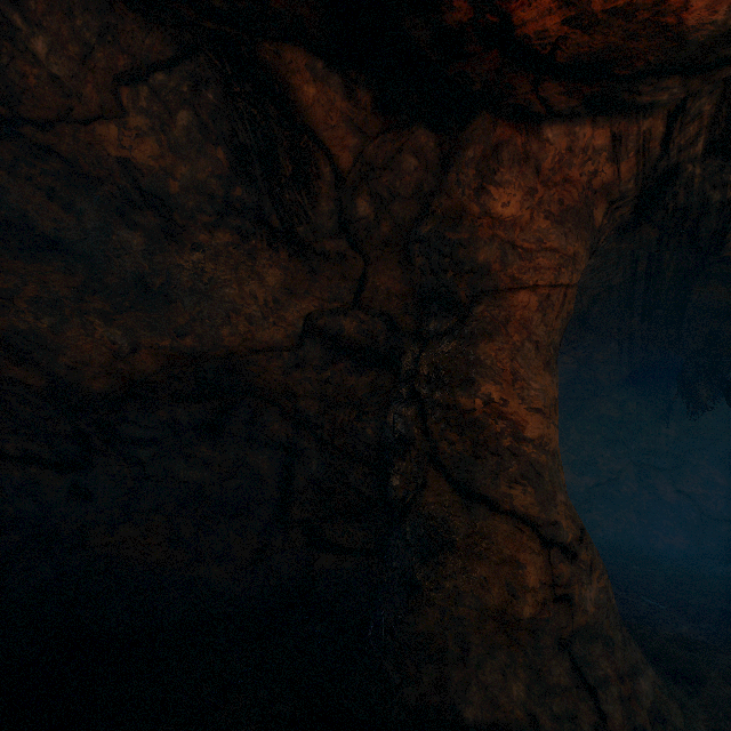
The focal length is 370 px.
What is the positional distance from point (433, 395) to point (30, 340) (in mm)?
3815

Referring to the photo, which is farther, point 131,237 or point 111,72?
point 131,237

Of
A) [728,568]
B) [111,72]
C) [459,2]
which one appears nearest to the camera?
[459,2]

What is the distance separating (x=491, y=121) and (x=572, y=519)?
3590mm

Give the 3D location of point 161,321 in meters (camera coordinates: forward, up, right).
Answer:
(3.81, 0.46, -2.13)

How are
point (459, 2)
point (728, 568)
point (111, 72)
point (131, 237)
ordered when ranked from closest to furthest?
point (459, 2) < point (111, 72) < point (131, 237) < point (728, 568)

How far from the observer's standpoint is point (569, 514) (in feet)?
10.4

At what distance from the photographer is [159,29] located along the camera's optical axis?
3246mm

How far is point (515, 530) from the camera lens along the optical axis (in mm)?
2920

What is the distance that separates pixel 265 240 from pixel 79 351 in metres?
2.14

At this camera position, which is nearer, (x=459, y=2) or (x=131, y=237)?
(x=459, y=2)

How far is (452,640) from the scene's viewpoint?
2.88m

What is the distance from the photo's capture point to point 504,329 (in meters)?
3.44

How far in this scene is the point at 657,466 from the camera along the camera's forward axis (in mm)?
11070

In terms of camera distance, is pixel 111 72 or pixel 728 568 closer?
pixel 111 72

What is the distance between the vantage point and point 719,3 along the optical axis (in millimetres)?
2309

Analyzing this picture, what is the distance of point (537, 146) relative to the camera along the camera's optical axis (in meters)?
3.39

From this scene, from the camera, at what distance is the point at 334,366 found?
4.42 m

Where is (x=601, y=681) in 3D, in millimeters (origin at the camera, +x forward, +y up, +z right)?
(2688, -2322, 1734)

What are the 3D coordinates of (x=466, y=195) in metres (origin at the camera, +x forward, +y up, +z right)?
(3.55, 1.65, 0.98)

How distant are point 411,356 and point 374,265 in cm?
118

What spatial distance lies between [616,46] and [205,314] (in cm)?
416

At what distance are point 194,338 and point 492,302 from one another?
3072 mm
